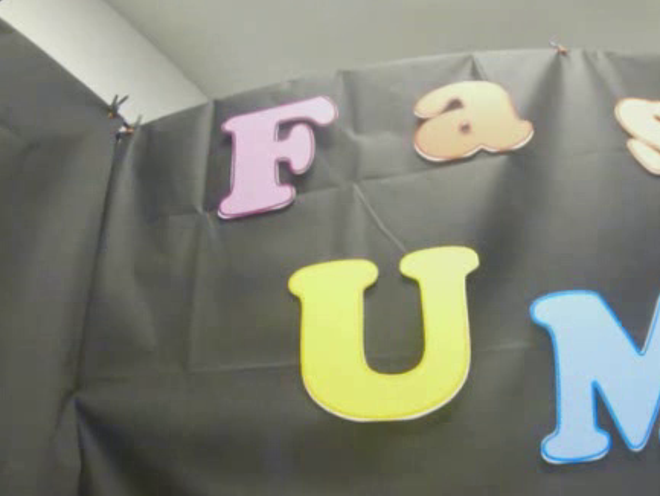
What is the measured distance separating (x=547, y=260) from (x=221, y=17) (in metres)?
2.55

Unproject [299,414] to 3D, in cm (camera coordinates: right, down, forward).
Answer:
(-5.2, 32.1, 78.7)

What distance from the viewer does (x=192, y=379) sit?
2.872 feet

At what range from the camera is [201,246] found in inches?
41.63

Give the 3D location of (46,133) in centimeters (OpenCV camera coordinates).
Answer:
(-73.5, -40.0, 113.3)

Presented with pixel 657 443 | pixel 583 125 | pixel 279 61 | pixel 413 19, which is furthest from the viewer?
pixel 279 61

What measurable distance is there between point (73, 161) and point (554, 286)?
120.2 cm

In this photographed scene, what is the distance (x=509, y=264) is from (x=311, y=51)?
233.5 cm

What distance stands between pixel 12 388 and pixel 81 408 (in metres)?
0.17

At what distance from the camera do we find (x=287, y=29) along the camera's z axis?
101.70 inches

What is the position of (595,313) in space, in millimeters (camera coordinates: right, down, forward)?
(455, 100, 745)

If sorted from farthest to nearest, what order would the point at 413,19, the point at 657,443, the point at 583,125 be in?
1. the point at 413,19
2. the point at 583,125
3. the point at 657,443

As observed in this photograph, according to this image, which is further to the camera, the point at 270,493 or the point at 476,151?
the point at 476,151

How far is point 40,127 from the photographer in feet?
3.67

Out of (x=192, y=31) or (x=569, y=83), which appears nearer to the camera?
(x=569, y=83)

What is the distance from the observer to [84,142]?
1273mm

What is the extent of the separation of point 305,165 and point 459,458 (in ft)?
2.53

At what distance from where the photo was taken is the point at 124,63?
7.684 feet

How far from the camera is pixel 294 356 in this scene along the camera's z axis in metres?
0.85

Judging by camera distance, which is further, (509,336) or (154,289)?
(154,289)

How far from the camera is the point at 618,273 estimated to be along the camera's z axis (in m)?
0.78

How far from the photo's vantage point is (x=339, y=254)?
3.112 ft

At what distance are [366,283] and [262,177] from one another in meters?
0.42
